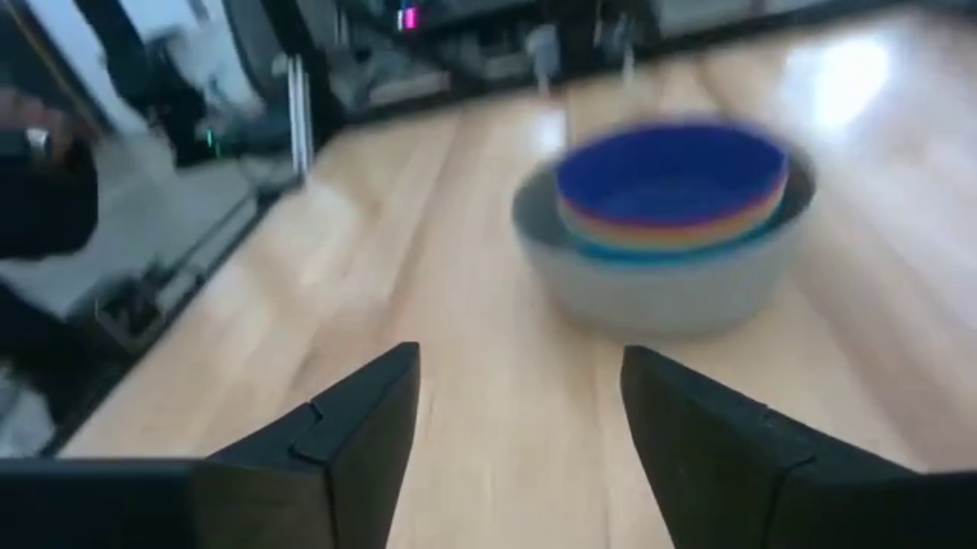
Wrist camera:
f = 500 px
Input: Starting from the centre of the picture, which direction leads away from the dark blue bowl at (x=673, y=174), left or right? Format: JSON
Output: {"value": "left"}
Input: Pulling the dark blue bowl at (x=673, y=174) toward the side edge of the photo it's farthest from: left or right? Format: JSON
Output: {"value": "left"}
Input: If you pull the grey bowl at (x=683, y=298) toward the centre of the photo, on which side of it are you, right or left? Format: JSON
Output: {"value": "left"}
